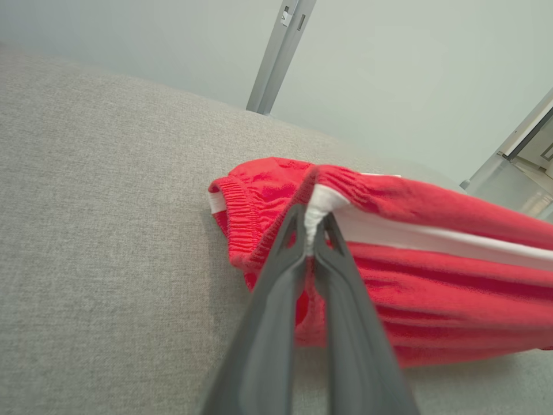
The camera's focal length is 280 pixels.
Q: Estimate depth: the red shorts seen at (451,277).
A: 11.9 cm or so.
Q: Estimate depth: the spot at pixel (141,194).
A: 21.5 cm or so.
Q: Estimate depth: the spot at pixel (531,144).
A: 375.8 cm or so.
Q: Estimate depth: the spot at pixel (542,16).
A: 72.9 cm or so.
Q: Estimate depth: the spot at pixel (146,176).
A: 23.0 cm or so.
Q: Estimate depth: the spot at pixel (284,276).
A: 7.3 cm or so.
